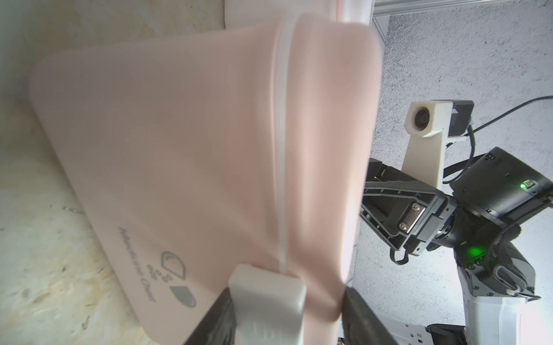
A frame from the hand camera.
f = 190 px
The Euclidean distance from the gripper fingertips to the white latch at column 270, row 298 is 1.9 cm.
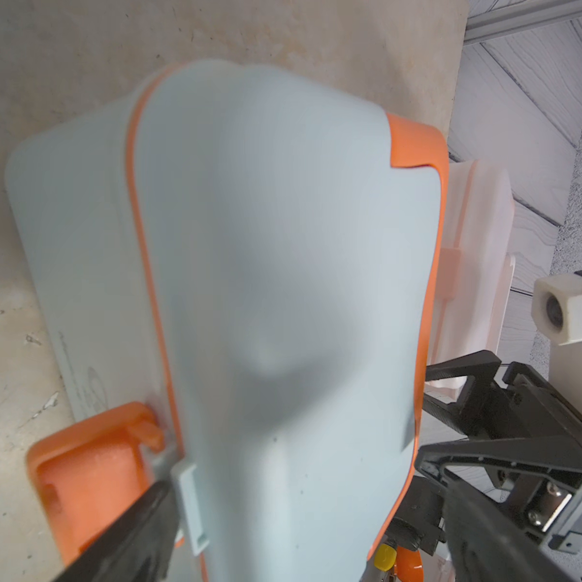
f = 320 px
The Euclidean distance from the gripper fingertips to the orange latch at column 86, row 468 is 6.1 cm.
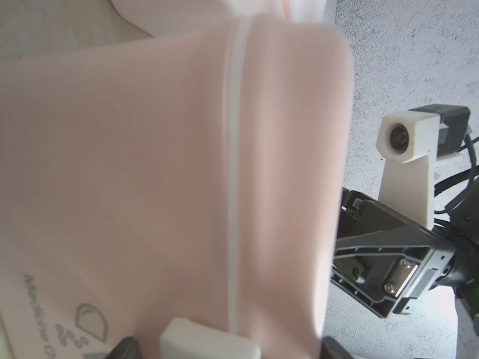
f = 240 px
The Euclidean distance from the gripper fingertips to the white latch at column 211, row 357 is 2.7 cm.
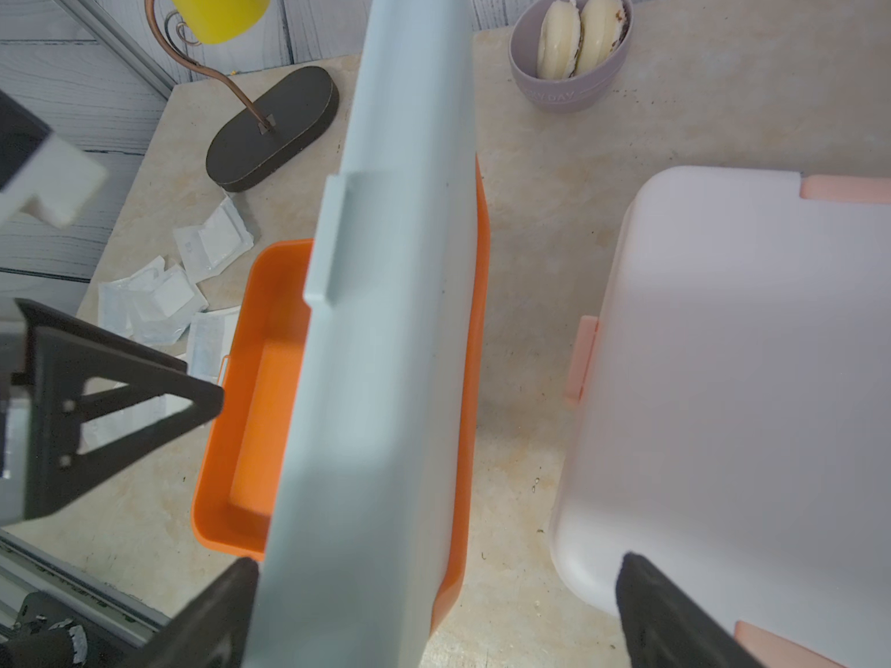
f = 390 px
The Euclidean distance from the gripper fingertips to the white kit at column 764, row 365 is 15.6 cm.
